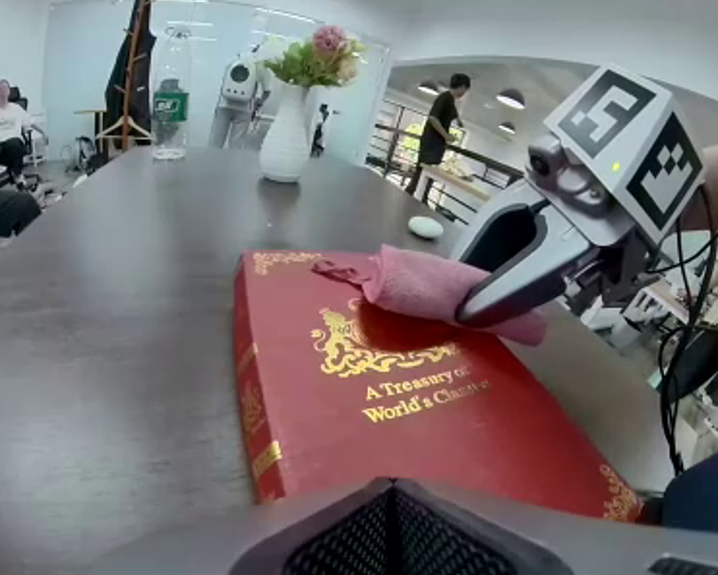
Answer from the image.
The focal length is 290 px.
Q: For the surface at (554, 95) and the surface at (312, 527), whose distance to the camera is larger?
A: The surface at (554, 95).
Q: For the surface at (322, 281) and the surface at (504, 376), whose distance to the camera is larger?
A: The surface at (322, 281).
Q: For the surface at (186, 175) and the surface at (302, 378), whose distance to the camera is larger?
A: The surface at (186, 175).
